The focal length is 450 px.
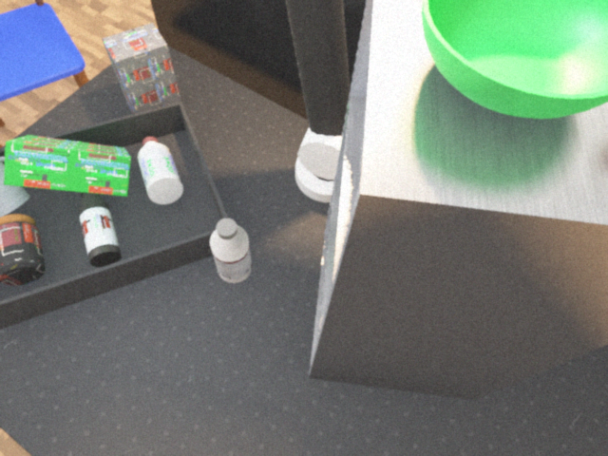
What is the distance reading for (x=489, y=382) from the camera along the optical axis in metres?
0.597

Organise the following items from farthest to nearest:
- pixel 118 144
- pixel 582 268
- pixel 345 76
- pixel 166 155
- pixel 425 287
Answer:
pixel 118 144 → pixel 166 155 → pixel 345 76 → pixel 425 287 → pixel 582 268

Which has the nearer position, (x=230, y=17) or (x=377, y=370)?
(x=377, y=370)

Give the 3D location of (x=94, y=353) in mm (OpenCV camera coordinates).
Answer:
(-328, 197, 713)

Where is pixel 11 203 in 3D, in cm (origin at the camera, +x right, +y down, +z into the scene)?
(-48.0, -4.0, 74.8)

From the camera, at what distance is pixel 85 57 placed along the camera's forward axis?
89.38 inches

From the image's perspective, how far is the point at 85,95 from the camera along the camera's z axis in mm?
975

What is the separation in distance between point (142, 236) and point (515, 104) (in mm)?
699

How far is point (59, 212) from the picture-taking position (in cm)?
83.0

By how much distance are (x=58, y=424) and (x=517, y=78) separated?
726 millimetres

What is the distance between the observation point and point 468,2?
0.319 meters

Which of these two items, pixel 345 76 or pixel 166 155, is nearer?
pixel 345 76

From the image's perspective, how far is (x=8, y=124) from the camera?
2.039 m

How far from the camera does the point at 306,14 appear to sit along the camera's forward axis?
569 mm

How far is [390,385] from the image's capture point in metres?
0.683

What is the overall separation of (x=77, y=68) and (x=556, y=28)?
1670mm

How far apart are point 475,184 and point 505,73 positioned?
96 millimetres

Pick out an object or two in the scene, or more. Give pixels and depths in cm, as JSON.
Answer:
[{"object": "bowl", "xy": [522, 53], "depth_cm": 31.7}, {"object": "box", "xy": [66, 165], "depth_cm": 63.6}, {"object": "bottle", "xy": [159, 172], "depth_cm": 78.9}]
